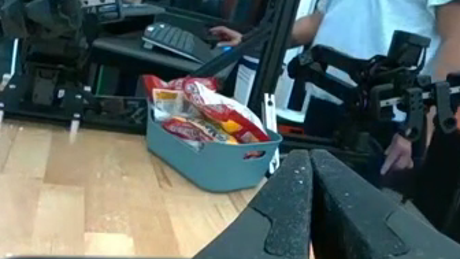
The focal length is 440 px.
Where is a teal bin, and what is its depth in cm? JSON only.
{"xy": [225, 167], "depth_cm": 61.0}
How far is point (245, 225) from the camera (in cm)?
6.7
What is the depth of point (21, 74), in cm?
71.3
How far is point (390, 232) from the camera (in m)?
0.066
